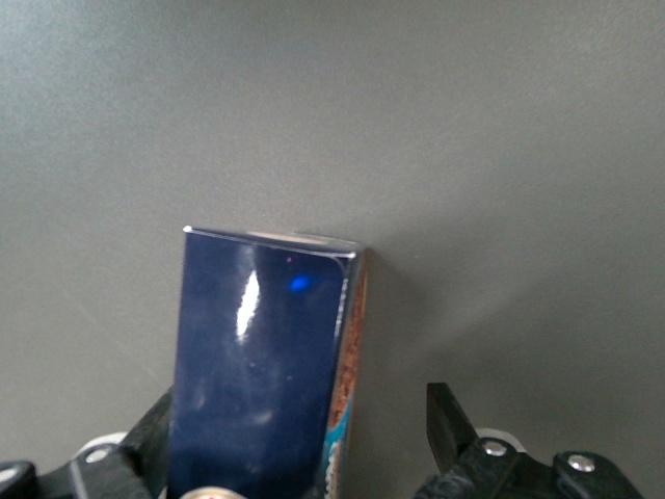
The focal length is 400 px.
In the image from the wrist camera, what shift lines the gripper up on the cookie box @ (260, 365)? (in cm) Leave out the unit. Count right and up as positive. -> -0.6, 3.8
